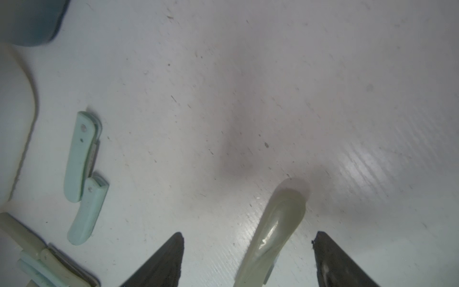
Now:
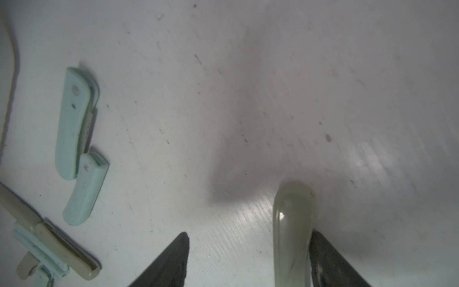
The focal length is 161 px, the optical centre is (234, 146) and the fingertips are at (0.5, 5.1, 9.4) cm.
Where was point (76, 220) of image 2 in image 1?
[79, 239]
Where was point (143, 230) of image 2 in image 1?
[138, 241]
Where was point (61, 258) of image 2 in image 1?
[63, 281]
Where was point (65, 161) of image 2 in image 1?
[72, 185]
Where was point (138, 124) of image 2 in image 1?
[132, 149]
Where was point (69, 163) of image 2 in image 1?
[75, 188]
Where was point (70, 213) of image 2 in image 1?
[74, 233]
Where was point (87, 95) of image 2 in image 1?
[92, 130]
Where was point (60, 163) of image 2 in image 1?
[68, 188]
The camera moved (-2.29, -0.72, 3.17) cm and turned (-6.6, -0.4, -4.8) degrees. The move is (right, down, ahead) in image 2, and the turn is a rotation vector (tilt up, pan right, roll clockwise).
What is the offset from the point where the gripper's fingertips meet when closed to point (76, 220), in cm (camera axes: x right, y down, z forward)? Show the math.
In image 1: (79, 239)
Lens distortion: small, but non-square pixels can throw off triangulation
Estimated depth ≈ 15.6 cm
Right of the camera ≈ -15.4 cm
Down from the camera ≈ 6.7 cm
From the fingertips = (right, down, depth) - fingertips = (-15.4, 6.7, 15.6) - (0.5, 5.1, 9.4) = (-15.9, 1.6, 6.2) cm
If I closed now, would that point be between the fingertips? no
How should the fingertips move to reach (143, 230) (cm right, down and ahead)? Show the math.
In image 1: (138, 241)
Lens distortion: small, but non-square pixels can throw off triangulation
Estimated depth ≈ 14.1 cm
Right of the camera ≈ -8.1 cm
Down from the camera ≈ 6.9 cm
From the fingertips = (right, down, depth) - fingertips = (-8.1, 6.9, 14.1) - (0.5, 5.1, 9.4) = (-8.6, 1.8, 4.7) cm
If I closed now, would that point be between the fingertips? no
